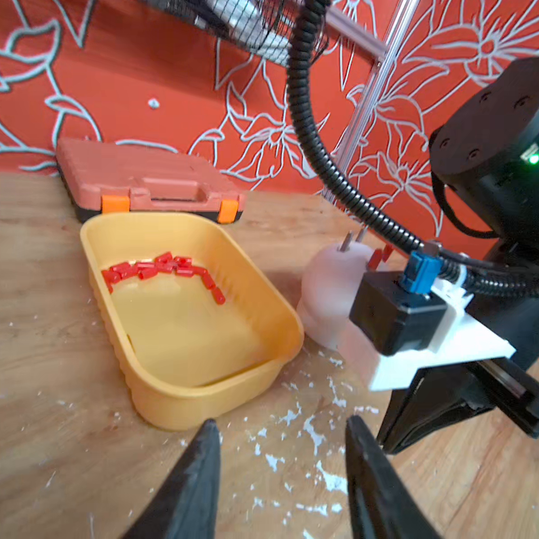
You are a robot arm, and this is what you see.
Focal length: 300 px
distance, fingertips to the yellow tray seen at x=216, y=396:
0.148 meters.
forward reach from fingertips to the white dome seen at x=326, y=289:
0.245 meters.
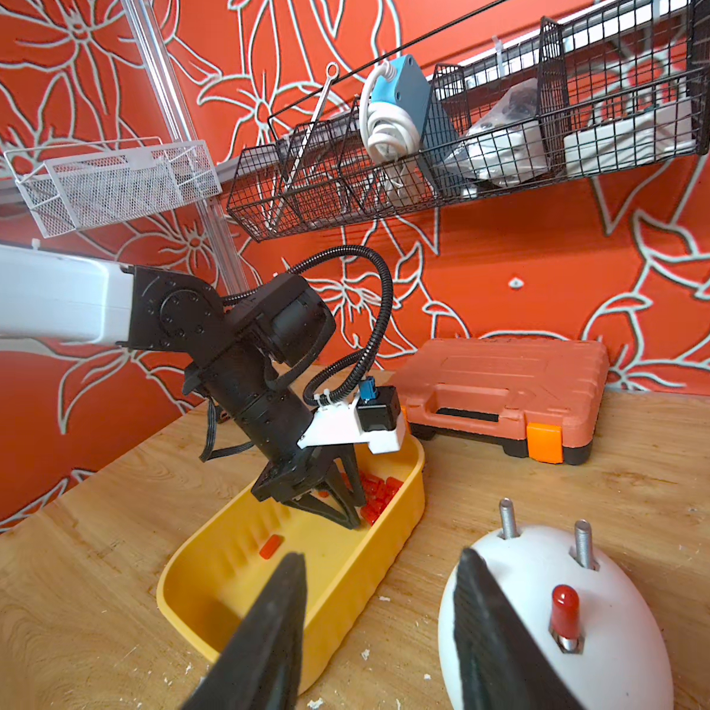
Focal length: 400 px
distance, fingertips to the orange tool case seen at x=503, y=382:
0.429 meters.
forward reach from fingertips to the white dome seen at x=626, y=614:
0.055 meters.
